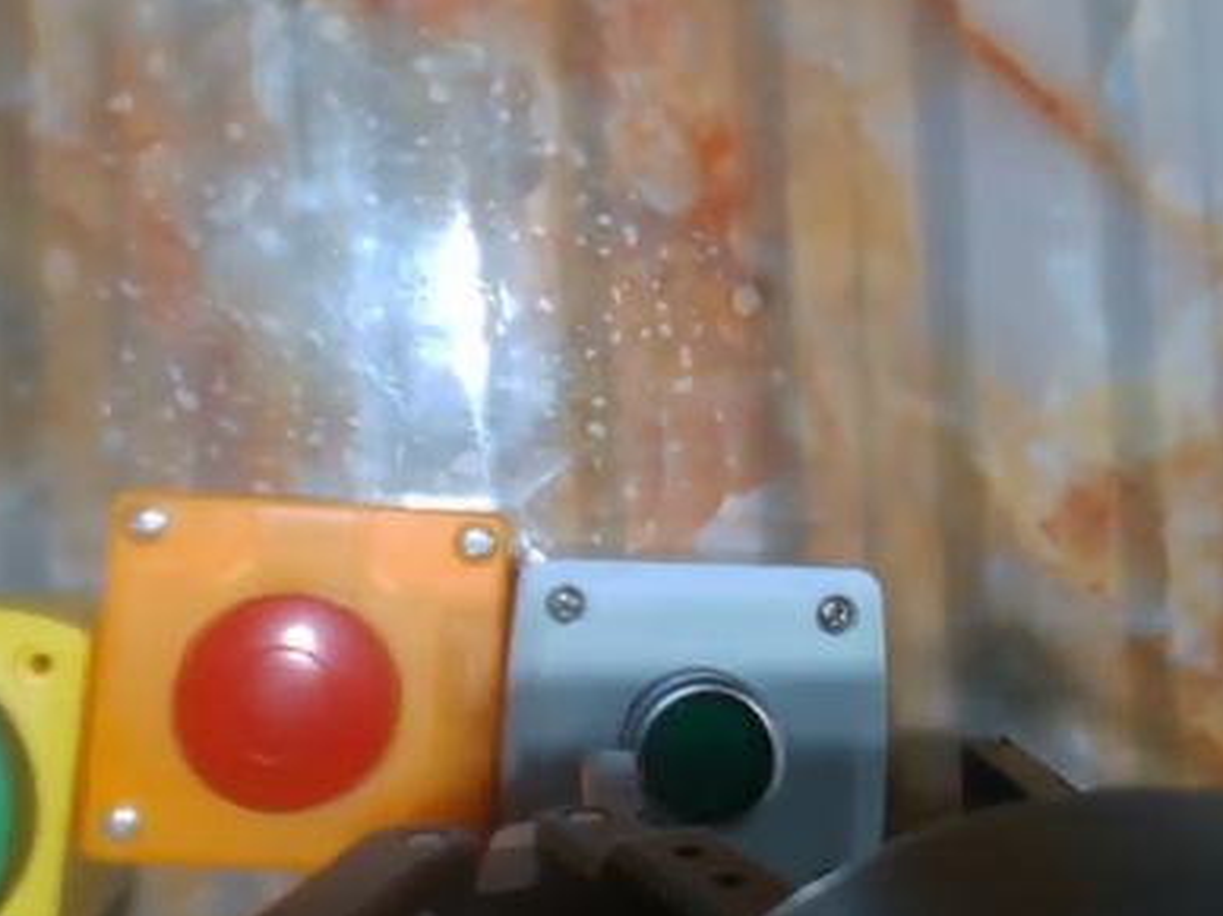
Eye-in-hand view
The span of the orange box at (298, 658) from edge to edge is 79 millimetres.
